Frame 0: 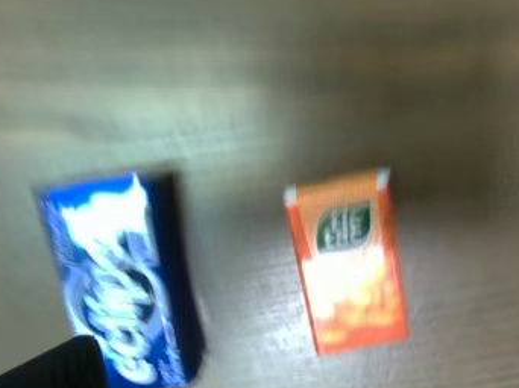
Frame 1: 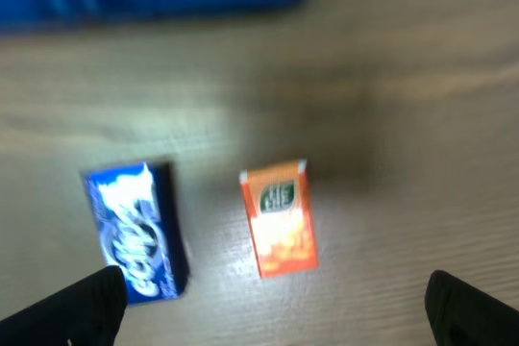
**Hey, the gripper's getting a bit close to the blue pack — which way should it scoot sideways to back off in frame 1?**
right

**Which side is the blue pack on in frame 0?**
left

